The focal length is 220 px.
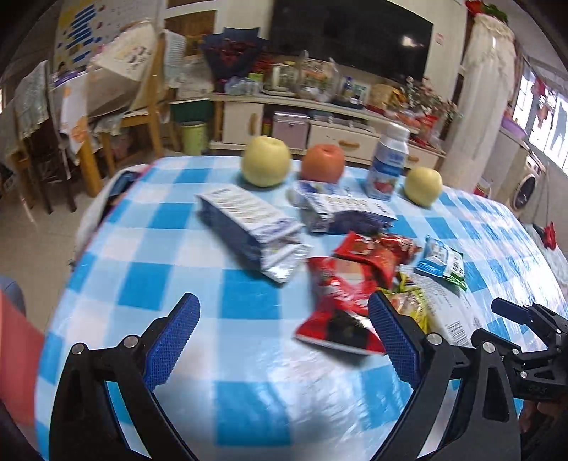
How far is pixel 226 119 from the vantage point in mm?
1209

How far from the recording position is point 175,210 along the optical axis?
0.275m

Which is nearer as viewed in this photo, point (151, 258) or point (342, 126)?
point (151, 258)

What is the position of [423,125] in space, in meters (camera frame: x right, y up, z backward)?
(1.034, 0.823, -1.243)

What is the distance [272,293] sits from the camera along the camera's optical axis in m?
0.205

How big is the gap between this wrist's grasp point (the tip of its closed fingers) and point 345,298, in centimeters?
6.6

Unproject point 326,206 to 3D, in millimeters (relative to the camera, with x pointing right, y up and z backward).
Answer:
(52, 36, -275)

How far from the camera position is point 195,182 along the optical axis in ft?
1.096

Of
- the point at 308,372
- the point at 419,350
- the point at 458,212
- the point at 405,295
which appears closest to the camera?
the point at 419,350

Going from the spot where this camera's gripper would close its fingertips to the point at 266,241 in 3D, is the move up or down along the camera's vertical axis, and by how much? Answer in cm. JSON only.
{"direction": "up", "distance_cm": 2.9}

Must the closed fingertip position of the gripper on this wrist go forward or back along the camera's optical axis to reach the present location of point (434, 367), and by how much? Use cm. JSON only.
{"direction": "back", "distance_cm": 8.1}

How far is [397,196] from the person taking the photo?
384mm

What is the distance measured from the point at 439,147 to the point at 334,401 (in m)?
1.904

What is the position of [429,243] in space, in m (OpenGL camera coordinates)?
(0.207, -0.013, -0.266)

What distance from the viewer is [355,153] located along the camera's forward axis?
4.522 ft

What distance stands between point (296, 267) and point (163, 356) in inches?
6.78

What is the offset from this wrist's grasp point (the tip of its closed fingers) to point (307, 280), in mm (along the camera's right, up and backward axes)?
(22, -12, -91)

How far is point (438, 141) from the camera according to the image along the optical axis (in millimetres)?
1340

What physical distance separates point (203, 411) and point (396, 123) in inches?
65.66

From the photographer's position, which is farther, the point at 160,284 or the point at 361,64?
the point at 361,64

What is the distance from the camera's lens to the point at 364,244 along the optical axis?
0.804ft

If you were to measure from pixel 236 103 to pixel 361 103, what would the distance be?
868 millimetres

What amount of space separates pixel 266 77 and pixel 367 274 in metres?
1.430

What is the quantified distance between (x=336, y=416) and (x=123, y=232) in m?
0.311

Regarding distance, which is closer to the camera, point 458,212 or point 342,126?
point 458,212

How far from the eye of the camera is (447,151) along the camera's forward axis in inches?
52.96

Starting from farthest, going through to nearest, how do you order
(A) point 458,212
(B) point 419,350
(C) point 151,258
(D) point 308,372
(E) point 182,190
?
(A) point 458,212 → (E) point 182,190 → (C) point 151,258 → (D) point 308,372 → (B) point 419,350
